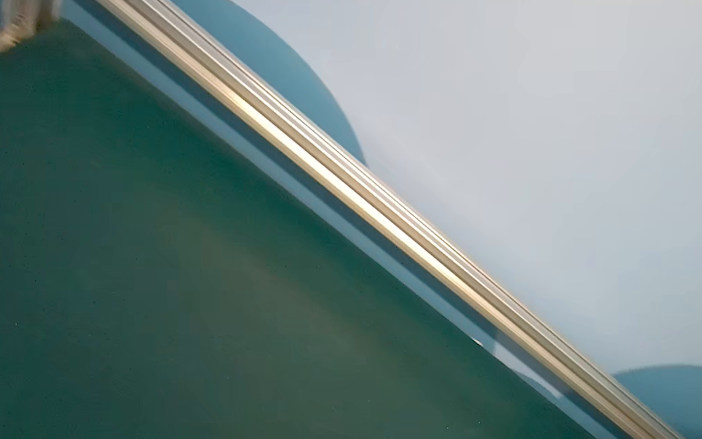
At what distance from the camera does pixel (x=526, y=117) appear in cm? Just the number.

45.3

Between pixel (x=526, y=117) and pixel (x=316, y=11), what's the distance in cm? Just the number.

21.0

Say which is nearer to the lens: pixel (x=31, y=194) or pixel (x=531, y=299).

pixel (x=31, y=194)

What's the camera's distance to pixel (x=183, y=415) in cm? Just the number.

29.5

